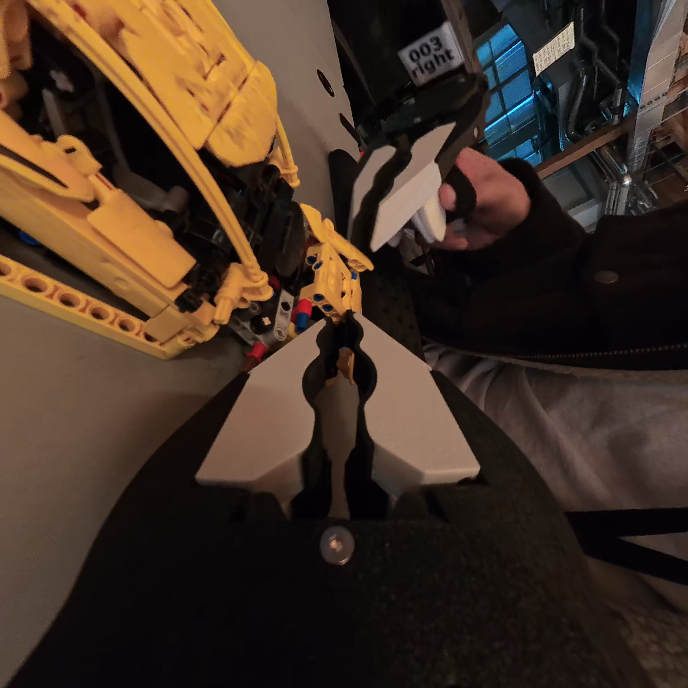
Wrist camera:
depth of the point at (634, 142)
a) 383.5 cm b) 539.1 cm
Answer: a
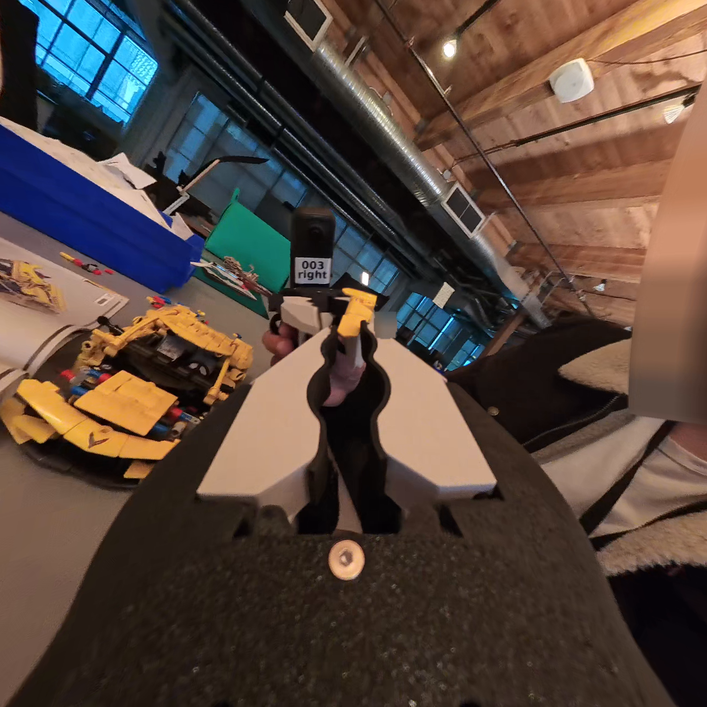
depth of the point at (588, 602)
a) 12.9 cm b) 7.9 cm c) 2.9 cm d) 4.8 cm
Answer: d
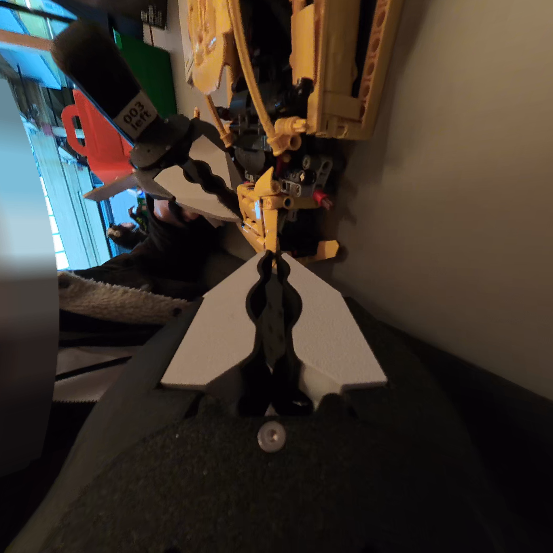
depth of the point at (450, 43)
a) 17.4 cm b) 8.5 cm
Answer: b
